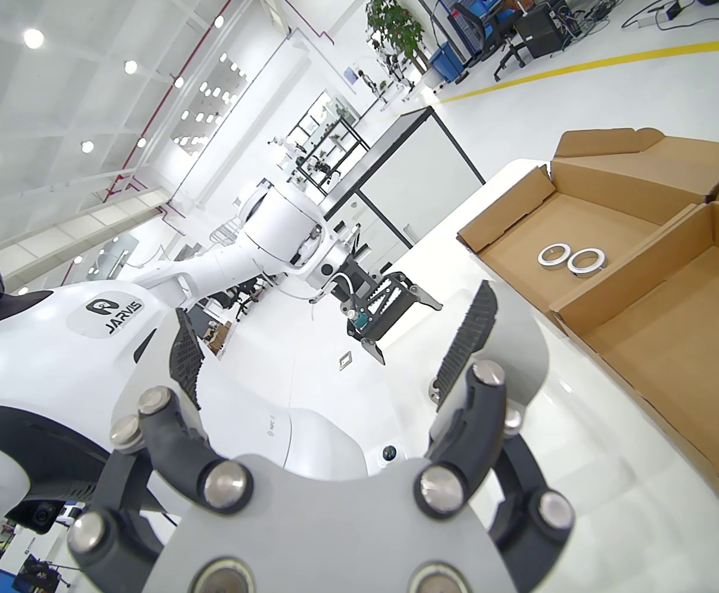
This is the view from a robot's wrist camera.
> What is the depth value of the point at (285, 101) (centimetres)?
about 508.5 cm
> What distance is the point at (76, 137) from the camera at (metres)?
about 3.722 m
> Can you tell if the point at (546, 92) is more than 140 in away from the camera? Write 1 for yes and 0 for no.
0
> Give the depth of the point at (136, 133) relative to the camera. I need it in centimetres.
about 466.9 cm
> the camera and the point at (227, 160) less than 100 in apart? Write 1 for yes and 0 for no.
0
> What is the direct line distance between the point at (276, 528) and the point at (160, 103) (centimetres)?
about 683.1 cm
